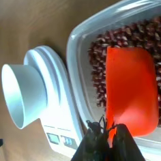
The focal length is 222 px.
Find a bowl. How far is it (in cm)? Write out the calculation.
Location: (22, 95)
Opposite edges: (18, 65), (32, 121)
Size in the image = sqrt((32 - 18)^2 + (121 - 65)^2) = 58 px
Physical size ≈ 10.1 cm
Distance = focal length * physical size / size in the image = 222 * 10.1 / 58 = 38.7 cm
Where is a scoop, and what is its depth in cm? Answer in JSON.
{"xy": [132, 91], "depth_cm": 13.0}
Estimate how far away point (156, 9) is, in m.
0.168
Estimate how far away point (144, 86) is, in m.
0.132
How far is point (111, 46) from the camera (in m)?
0.214
